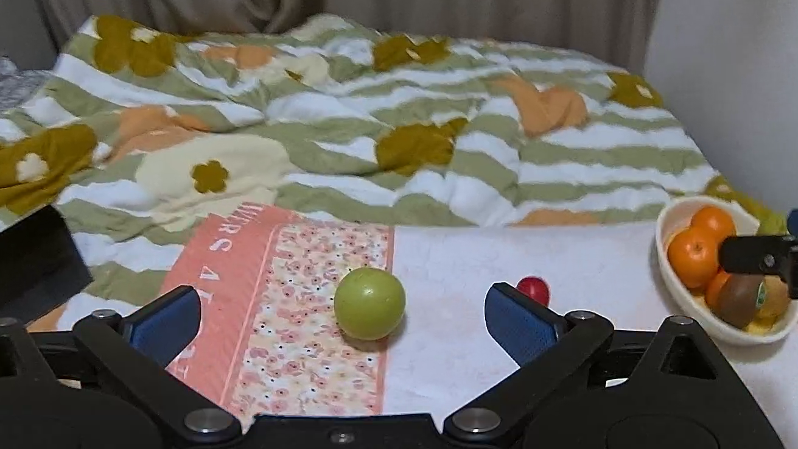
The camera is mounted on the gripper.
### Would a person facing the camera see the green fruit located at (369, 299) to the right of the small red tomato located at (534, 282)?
yes

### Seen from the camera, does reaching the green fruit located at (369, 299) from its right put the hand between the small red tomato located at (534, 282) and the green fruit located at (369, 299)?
yes

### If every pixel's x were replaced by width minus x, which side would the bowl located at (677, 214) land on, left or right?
left

